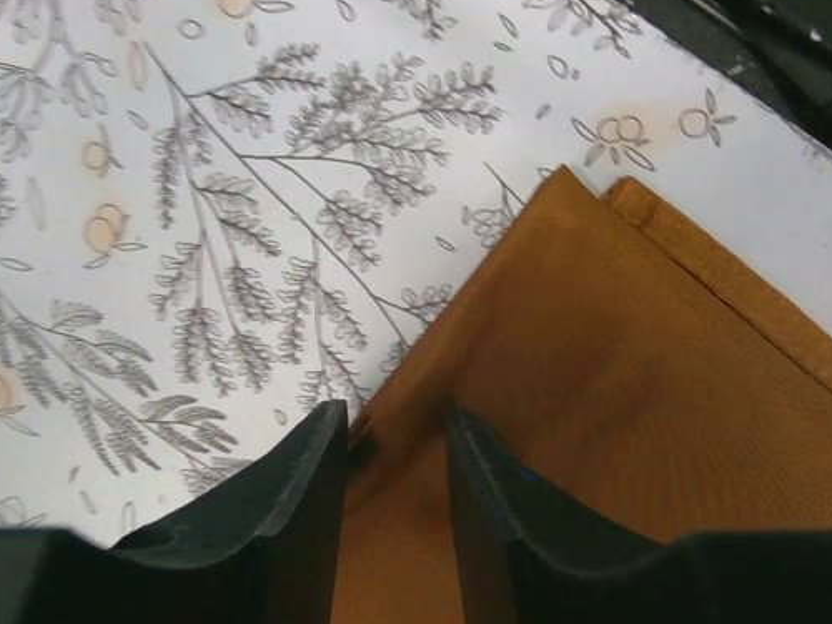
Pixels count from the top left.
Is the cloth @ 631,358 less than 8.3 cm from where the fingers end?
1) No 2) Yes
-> 2)
